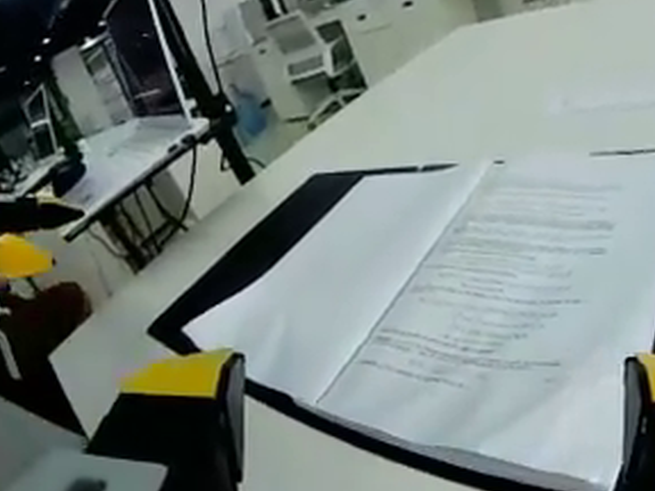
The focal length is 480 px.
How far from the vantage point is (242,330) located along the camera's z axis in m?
0.415

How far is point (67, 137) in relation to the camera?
134.2 cm

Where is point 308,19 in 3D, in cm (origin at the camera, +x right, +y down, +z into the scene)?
(-18.9, -164.4, 327.3)

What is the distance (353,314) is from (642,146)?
29.5cm

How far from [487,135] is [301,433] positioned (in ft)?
1.307

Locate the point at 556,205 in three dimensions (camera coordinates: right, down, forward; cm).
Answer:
(18.0, -2.8, 35.1)

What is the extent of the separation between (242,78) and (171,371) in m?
4.290

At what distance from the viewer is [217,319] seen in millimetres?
447

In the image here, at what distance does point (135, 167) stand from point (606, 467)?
2.128ft

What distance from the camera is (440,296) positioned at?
1.091ft

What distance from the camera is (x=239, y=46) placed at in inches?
152.01

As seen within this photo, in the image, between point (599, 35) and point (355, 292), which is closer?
point (355, 292)

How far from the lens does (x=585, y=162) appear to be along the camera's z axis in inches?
14.77

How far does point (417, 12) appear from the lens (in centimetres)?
250.6

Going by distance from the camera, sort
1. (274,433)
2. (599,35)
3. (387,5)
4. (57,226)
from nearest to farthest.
(274,433) → (57,226) → (599,35) → (387,5)

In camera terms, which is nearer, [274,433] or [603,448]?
[603,448]

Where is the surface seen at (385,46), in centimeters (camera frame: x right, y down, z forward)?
(33.8, -123.0, 278.9)

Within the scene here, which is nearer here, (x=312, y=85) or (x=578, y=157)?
(x=578, y=157)

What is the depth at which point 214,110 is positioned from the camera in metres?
0.781

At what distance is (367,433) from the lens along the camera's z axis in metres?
0.274

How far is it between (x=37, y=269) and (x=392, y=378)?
0.254 metres

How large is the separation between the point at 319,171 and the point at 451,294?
0.389 m

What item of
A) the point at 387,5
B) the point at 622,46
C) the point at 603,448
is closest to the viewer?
the point at 603,448
